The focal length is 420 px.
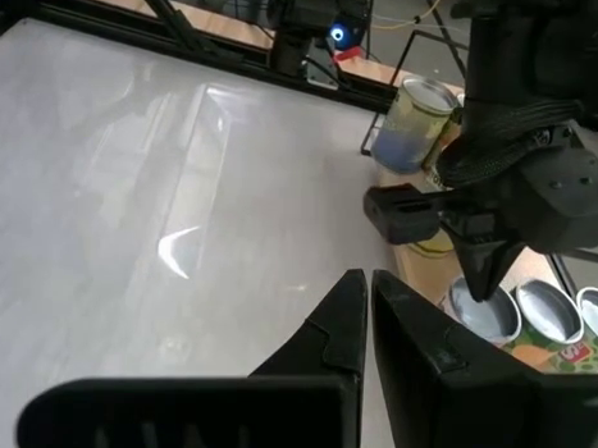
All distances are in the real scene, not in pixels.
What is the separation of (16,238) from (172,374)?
0.183 meters

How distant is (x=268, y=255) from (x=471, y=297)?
7.98 inches

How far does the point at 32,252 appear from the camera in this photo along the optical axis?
374 millimetres

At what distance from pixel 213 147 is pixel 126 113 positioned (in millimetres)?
112

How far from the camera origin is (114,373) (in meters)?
0.324

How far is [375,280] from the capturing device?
0.099 m

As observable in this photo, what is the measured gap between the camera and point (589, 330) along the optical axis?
33.3cm

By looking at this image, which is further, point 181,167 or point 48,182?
point 181,167

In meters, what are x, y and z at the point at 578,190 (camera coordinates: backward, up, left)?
(-0.214, 0.019, -0.152)

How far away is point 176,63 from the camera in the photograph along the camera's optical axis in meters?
0.628

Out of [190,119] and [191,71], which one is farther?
[191,71]

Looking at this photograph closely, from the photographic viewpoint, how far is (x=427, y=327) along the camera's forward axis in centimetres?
7.3

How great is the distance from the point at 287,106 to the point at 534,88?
449 mm

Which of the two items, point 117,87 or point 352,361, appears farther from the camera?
point 117,87

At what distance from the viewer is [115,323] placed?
0.349 meters

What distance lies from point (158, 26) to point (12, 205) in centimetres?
38.1

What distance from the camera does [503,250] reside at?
288mm

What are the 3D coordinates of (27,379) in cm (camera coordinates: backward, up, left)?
(-30.8, -10.8, 18.8)

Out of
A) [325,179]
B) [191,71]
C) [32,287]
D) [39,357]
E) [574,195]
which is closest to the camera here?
[574,195]

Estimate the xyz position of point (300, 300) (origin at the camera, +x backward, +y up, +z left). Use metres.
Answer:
(-0.405, -0.073, -0.002)

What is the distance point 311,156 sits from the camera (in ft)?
1.844

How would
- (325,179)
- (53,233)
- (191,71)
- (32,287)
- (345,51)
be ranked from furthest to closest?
(345,51) → (191,71) → (325,179) → (53,233) → (32,287)

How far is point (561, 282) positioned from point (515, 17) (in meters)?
0.405
